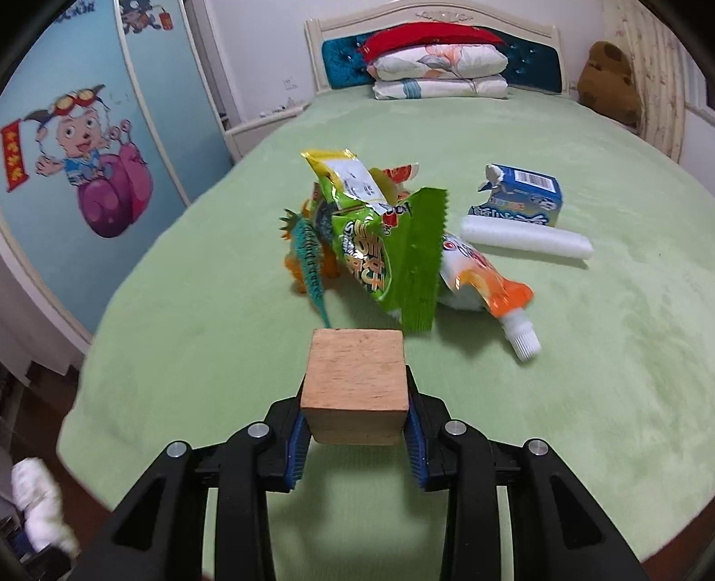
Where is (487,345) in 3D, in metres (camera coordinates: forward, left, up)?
(0.146, -0.075, -0.031)

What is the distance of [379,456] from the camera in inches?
4.63

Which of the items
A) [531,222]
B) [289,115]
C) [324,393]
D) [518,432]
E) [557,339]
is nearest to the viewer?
[324,393]

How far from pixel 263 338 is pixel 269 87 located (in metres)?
2.056

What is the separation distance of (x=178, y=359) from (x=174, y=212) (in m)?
1.370

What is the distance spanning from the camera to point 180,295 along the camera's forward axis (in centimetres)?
23.8

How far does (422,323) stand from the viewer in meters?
0.145

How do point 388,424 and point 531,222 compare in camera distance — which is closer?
point 388,424

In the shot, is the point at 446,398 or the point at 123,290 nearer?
the point at 446,398

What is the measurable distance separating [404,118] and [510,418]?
29.53 inches

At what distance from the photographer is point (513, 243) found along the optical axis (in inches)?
7.80

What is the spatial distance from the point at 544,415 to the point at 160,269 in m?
0.400

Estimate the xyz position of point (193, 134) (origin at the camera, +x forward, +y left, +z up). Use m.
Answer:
(1.252, 0.965, 0.942)

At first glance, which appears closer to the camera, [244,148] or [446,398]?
[446,398]

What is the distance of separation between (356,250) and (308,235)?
0.194 feet

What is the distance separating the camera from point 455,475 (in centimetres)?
5.7

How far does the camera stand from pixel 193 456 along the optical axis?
0.059 m

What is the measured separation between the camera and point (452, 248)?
0.488ft

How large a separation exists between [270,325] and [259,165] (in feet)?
1.470

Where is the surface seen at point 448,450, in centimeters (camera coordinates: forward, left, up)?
(6.7, -2.6, -4.5)

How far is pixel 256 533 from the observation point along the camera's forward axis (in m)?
0.037

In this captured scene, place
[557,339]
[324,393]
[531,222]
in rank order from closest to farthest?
1. [324,393]
2. [557,339]
3. [531,222]

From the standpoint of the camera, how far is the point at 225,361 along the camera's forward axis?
17.3 centimetres
